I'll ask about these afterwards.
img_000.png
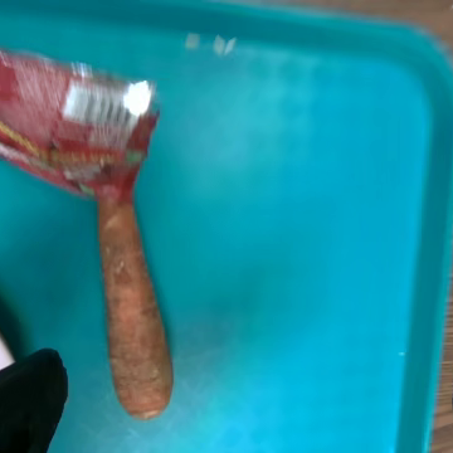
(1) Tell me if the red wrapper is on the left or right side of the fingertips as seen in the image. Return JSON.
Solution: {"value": "left"}
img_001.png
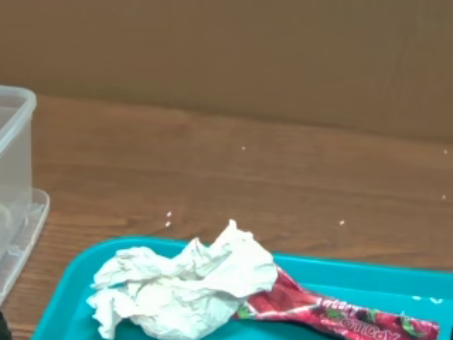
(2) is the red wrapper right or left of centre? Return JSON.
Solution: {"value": "right"}
